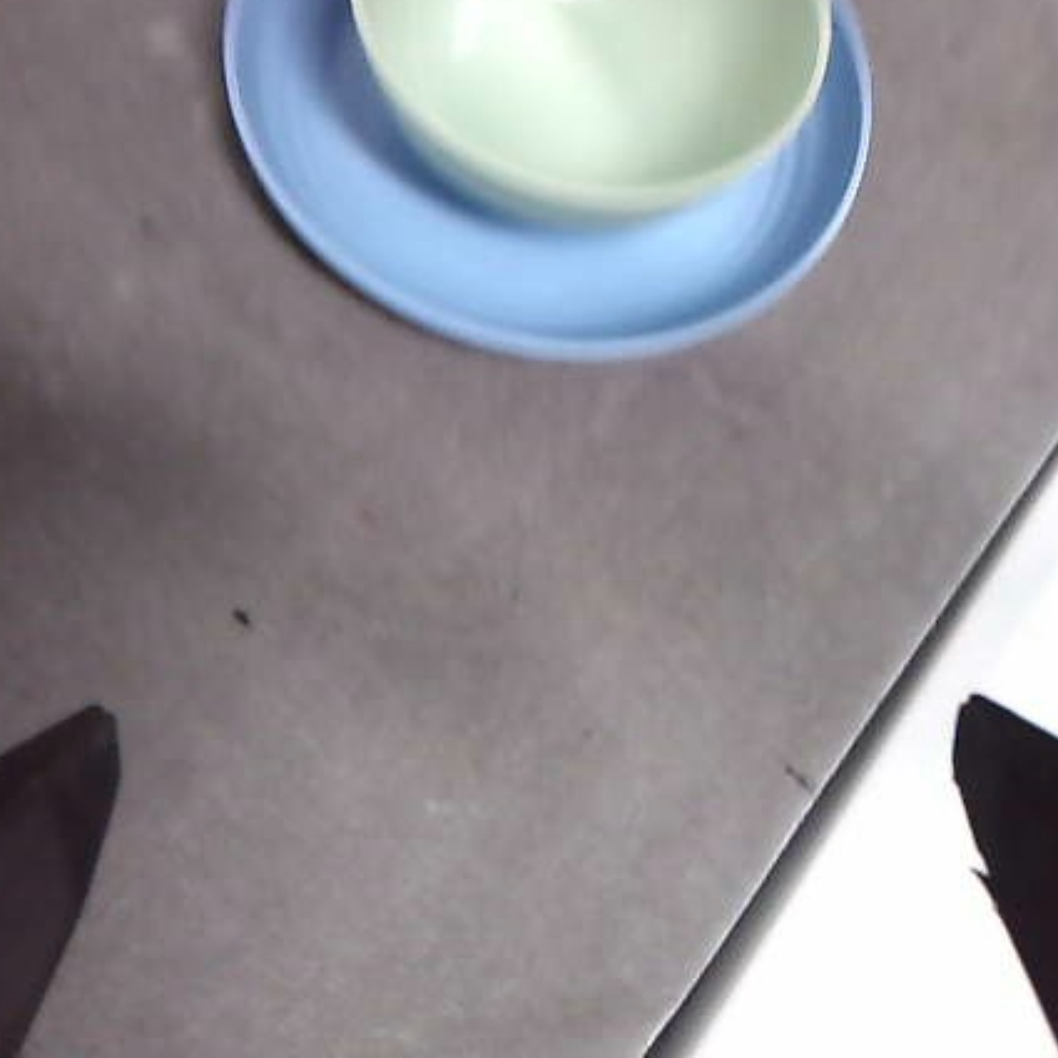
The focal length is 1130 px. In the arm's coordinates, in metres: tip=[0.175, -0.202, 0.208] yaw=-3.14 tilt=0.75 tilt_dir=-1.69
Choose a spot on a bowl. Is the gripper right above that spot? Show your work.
Bowl: pixel (598, 38)
Spot straight below the gripper: (472, 841)
Offset right in the image ≈ 0.037 m
Offset up in the image ≈ 0.251 m
Image right, in the arm's axes = (cos(yaw), sin(yaw)) = (cos(-3.14), sin(-3.14)) = (-1.000, -0.002)
Image up, in the arm's axes = (-sin(yaw), cos(yaw)) = (0.002, -1.000)
Move = offset right × image right + offset up × image up = 0.037 × (-1.000, -0.002) + 0.251 × (0.002, -1.000) = (-0.036, -0.251) m
Target = tip + move = (0.175, -0.202) + (-0.036, -0.251) = (0.139, -0.453) m
Distance to move = √((-0.036)² + (-0.251)²) = 0.254 m
Lined up (within 0.02 m)? 0.254 ≥ 0.02, so no
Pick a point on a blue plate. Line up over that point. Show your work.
Blue plate: pixel (486, 280)
Spot straight below the gripper: (472, 841)
Offset right in the image ≈ 0.001 m
Offset up in the image ≈ 0.160 m
Image right, in the arm's axes = (cos(yaw), sin(yaw)) = (cos(-3.14), sin(-3.14)) = (-1.000, -0.002)
Image up, in the arm's axes = (-sin(yaw), cos(yaw)) = (0.002, -1.000)
Move = offset right × image right + offset up × image up = 0.001 × (-1.000, -0.002) + 0.160 × (0.002, -1.000) = (-0.001, -0.160) m
Target = tip + move = (0.175, -0.202) + (-0.001, -0.160) = (0.174, -0.362) m
Distance to move = √((-0.001)² + (-0.160)²) = 0.160 m
Lined up before the move (within 0.02 m)? 0.160 ≥ 0.02, so no
